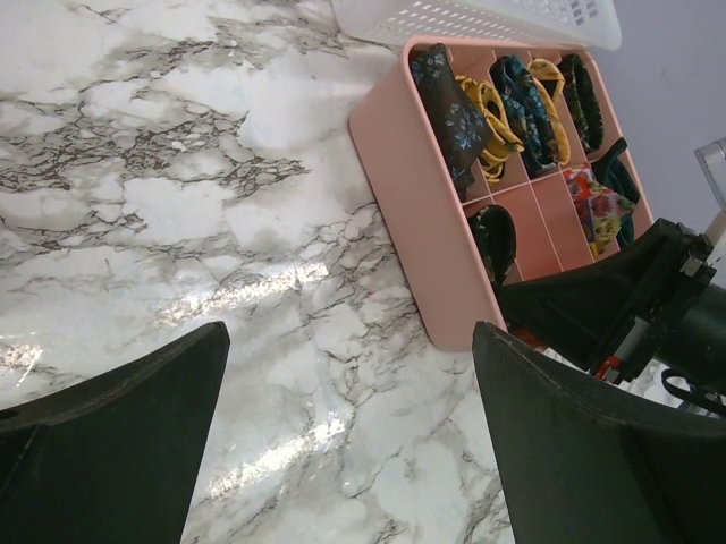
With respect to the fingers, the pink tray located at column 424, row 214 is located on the right.
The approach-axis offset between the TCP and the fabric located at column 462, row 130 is 17.4 centimetres.
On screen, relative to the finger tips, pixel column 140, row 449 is lower.
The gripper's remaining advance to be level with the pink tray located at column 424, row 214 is 15.5 centimetres.
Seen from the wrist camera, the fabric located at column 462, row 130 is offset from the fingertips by 6.9 centimetres right.
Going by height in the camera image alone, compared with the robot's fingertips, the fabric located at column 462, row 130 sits higher.
